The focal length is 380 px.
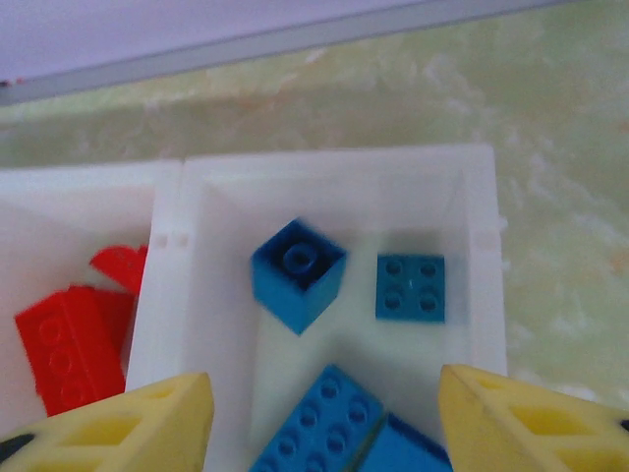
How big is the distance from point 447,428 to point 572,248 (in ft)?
0.486

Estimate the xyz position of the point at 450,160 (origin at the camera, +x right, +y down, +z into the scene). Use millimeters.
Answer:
(47, -27, 136)

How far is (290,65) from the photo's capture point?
0.256 m

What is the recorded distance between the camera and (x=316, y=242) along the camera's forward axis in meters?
0.172

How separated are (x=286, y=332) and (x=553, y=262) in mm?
143

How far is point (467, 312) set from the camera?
0.422 feet

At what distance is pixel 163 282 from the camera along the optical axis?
147 millimetres

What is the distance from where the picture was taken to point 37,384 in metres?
0.186

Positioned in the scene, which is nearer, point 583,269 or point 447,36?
point 583,269

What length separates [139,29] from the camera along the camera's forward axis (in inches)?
11.17

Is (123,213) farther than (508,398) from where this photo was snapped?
Yes

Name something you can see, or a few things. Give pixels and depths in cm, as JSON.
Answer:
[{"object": "blue container", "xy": [333, 172], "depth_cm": 14.4}, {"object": "blurred blue brick", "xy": [299, 271], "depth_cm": 16.6}]

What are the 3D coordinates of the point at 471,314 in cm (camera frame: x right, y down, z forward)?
(5.0, 2.5, 12.3)

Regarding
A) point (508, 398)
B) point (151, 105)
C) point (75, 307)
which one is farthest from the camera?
point (151, 105)

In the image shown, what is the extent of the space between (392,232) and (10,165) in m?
0.291

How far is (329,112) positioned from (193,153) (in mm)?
94

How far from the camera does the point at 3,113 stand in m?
0.305

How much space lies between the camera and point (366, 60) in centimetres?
24.5
